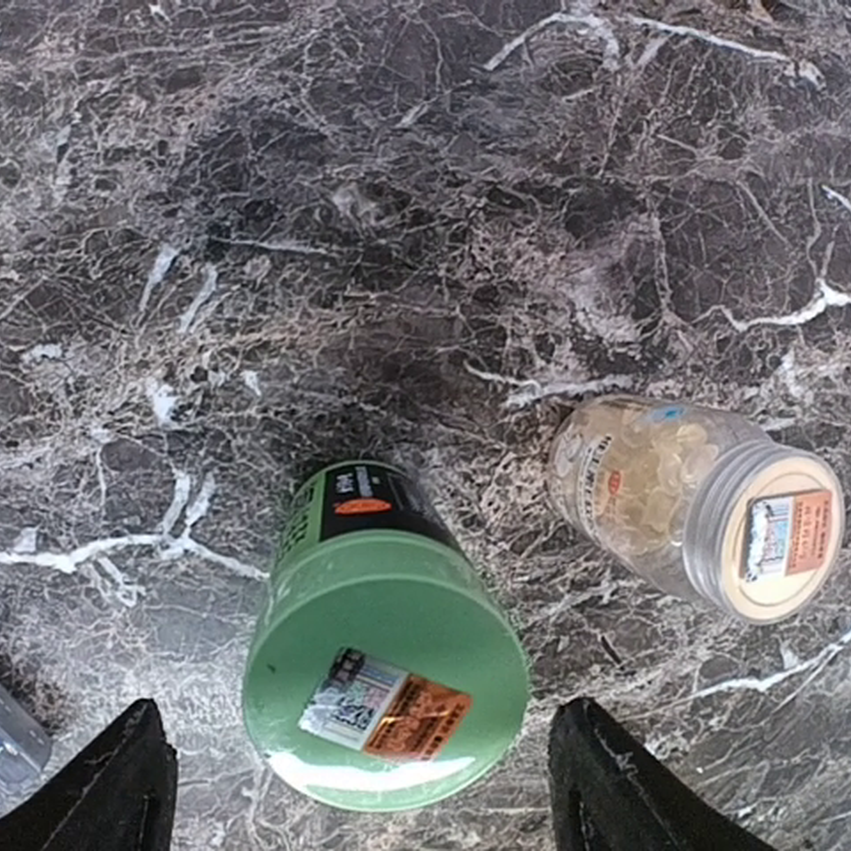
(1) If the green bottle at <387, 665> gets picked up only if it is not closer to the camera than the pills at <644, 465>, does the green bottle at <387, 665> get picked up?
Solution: no
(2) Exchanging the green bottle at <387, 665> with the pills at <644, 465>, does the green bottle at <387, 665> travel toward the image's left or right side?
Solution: right
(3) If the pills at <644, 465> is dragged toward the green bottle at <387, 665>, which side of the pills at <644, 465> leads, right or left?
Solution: left
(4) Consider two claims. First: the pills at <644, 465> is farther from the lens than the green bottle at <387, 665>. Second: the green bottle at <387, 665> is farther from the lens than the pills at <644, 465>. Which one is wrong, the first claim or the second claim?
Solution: the second claim
